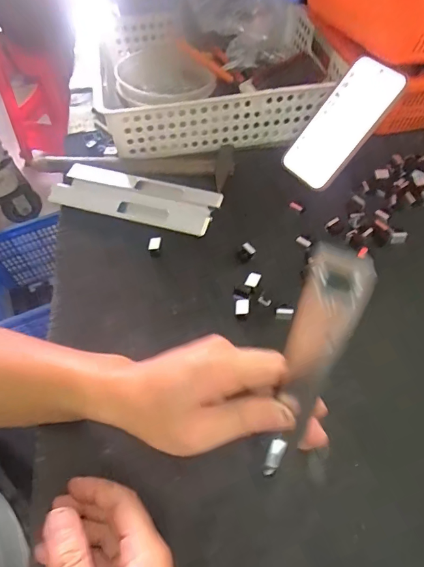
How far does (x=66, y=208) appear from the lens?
494 mm

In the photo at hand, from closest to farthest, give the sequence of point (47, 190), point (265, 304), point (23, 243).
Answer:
1. point (265, 304)
2. point (23, 243)
3. point (47, 190)

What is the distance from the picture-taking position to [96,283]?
0.442 metres

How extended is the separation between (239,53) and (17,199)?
105.8cm

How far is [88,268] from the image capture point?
0.452 metres

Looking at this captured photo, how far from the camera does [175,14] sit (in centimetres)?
65.8

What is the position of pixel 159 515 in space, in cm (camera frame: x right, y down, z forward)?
(-4.3, 18.8, 31.4)

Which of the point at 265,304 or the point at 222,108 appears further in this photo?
the point at 222,108

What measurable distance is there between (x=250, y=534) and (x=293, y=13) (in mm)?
729

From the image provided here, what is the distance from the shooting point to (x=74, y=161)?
1.750 feet

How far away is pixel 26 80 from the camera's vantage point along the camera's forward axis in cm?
152.3

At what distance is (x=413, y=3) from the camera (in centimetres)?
40.9

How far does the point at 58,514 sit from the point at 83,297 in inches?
9.32

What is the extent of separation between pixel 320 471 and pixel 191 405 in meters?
0.141

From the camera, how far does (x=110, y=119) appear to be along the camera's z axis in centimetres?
49.5

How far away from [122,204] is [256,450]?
1.050 feet

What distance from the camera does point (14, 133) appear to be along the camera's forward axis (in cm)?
150.8

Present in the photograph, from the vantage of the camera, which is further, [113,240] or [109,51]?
[109,51]

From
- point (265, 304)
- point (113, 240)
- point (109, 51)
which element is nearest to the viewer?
point (265, 304)

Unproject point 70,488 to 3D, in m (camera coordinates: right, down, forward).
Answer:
(-0.105, 0.151, 0.285)

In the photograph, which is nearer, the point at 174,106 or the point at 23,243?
the point at 174,106

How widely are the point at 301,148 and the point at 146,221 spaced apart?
23.0 centimetres

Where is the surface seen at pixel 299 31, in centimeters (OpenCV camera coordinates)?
(14.5, -42.0, 66.6)
